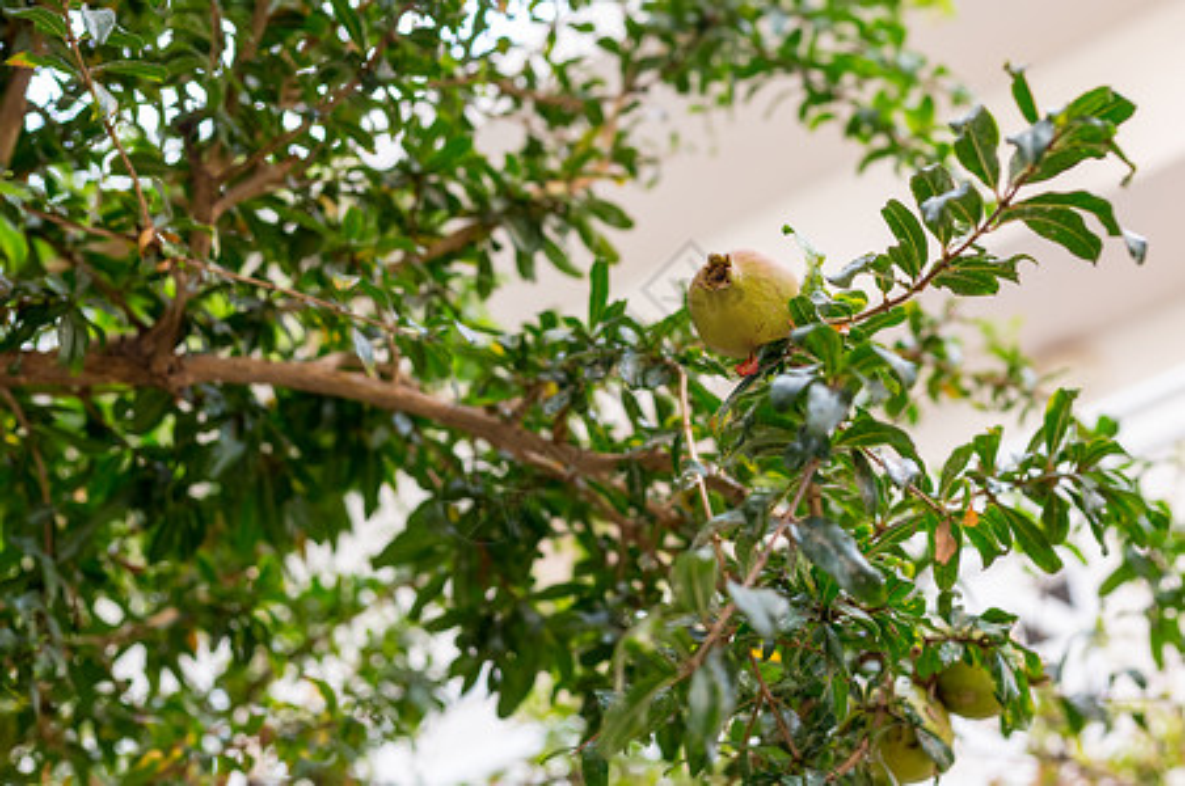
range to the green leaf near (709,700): 0.97m.
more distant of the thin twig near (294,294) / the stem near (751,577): The thin twig.
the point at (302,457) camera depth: 1.67m.
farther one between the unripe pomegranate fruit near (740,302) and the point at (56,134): The point at (56,134).
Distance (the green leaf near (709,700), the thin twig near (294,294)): 0.51m.
